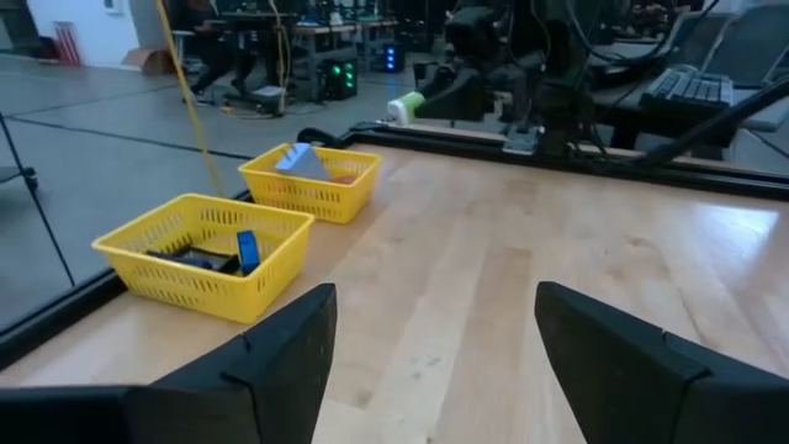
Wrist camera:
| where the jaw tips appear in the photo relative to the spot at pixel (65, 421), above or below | above |
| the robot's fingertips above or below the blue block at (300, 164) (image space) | below |
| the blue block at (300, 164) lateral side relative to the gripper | left |
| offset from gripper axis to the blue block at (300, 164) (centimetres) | left 12.4, down 3.5 |
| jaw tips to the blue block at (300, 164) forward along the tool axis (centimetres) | 36.2 |
